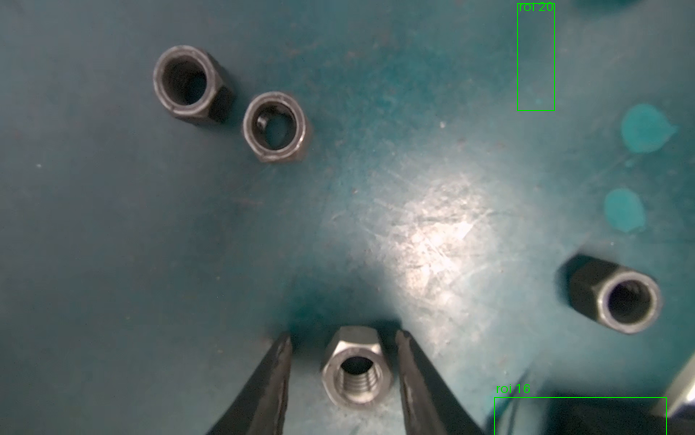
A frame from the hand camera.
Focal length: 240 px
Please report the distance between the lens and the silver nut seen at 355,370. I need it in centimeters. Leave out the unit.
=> 9.3
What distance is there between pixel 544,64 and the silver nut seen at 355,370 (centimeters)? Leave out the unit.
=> 12.2
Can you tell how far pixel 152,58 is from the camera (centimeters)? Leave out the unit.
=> 8.5
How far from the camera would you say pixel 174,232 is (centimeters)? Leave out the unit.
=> 9.0
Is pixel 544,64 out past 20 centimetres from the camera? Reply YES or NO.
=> NO
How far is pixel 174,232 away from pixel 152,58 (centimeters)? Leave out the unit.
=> 5.8
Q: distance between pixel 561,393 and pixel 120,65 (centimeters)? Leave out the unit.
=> 19.8
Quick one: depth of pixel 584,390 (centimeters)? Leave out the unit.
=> 9.4
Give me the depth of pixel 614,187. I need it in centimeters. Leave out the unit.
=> 8.6
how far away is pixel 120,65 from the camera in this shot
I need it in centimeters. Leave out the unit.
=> 8.5
